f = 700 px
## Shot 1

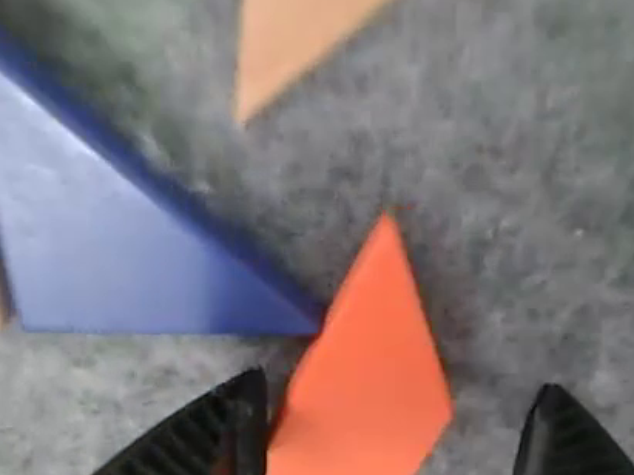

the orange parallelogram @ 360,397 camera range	12.3 cm
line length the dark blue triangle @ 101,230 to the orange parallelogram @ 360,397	5.3 cm
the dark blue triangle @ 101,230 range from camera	10.9 cm
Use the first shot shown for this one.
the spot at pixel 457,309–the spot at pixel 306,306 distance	2.7 cm
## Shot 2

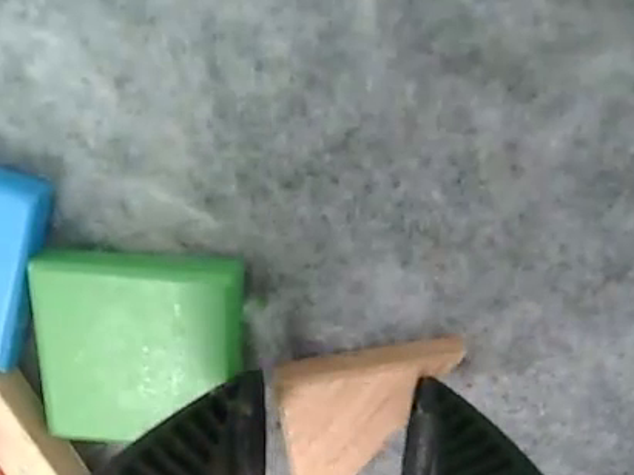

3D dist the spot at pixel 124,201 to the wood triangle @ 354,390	5.2 cm
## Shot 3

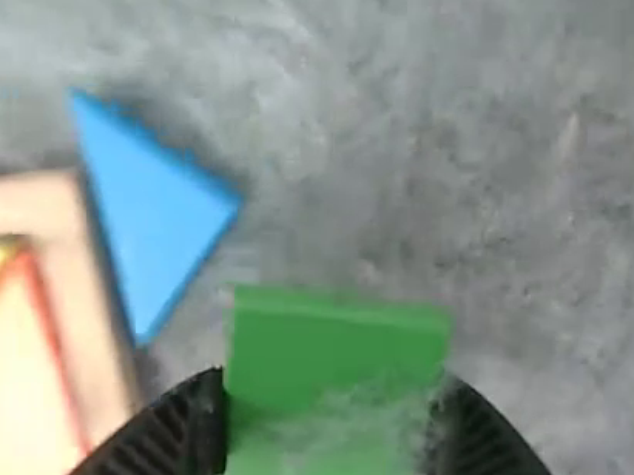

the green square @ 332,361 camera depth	12.2 cm
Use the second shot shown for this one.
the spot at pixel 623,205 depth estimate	11.9 cm
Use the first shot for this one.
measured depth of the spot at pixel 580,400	12.8 cm
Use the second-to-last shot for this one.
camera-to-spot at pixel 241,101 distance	11.5 cm
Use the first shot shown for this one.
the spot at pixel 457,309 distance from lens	12.2 cm
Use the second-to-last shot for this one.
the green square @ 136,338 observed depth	12.2 cm
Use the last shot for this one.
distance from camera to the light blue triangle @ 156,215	13.3 cm
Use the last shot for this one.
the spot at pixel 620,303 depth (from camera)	14.4 cm
